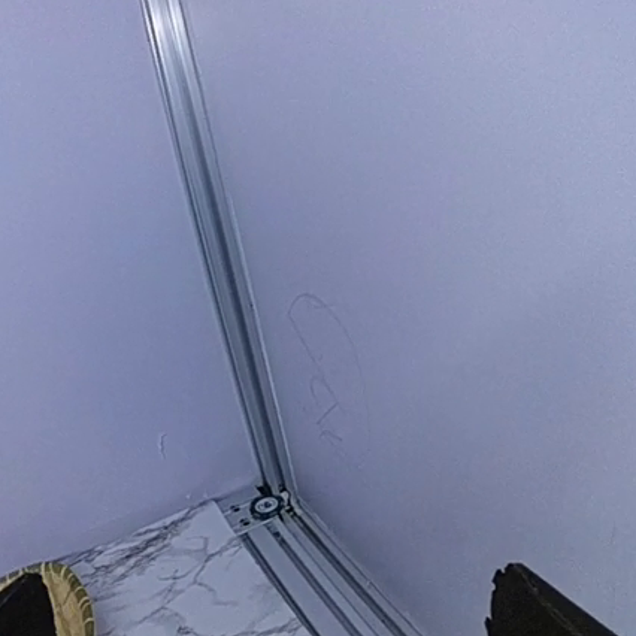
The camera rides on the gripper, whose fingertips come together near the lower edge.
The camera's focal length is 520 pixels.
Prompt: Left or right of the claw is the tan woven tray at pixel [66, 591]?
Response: left

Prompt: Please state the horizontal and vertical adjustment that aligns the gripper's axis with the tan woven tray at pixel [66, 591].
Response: left by 193 mm; down by 309 mm

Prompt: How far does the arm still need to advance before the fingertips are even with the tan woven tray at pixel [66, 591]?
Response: 224 mm

